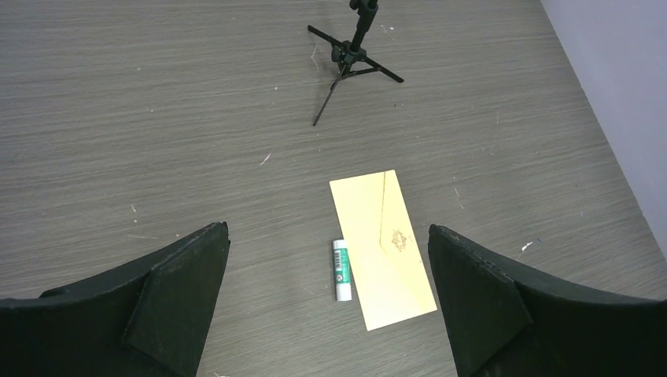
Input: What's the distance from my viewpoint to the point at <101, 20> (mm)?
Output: 508 mm or so.
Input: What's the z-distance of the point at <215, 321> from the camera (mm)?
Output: Depth: 425 mm.
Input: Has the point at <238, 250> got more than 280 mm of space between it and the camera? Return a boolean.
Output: true
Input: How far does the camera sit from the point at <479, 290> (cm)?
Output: The camera is 9.9 cm from the point at <479, 290>.
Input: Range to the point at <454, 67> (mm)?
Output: It's about 639 mm away.
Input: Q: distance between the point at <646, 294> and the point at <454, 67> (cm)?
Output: I get 52.4 cm.
